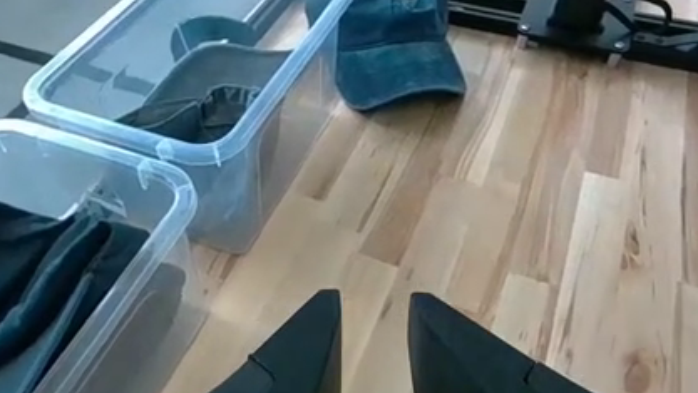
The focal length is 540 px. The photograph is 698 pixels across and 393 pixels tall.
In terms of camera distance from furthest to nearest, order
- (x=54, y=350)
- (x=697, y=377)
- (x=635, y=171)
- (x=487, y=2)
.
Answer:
(x=487, y=2), (x=635, y=171), (x=697, y=377), (x=54, y=350)

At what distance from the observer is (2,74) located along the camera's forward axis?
204.0cm

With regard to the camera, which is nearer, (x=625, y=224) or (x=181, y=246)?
(x=181, y=246)

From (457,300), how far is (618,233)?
0.17 metres

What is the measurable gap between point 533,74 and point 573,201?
0.645ft

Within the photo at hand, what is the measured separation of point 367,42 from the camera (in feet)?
2.01

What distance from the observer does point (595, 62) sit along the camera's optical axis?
2.180 ft

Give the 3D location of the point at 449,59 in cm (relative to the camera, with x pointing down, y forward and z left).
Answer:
(-15.1, 61.3, -11.1)

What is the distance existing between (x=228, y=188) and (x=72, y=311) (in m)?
0.16

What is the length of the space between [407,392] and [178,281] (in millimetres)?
186

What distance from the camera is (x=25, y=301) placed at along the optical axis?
11.19 inches

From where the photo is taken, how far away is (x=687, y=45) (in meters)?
0.64

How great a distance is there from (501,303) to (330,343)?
395 mm

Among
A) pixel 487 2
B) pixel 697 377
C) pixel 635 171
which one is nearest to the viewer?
pixel 697 377

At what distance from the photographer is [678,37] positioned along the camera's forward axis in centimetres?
65.0

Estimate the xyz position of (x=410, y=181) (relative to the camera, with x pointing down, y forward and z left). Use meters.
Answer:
(-0.014, 0.540, -0.060)

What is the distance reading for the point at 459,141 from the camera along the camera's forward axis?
57.7cm

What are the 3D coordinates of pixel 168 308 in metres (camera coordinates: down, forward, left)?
(0.076, 0.362, 0.123)

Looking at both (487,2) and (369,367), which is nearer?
(369,367)

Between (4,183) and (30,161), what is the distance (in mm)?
27

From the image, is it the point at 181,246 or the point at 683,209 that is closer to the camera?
the point at 181,246

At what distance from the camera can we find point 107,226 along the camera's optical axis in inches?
11.42

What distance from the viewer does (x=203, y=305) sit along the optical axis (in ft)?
1.46
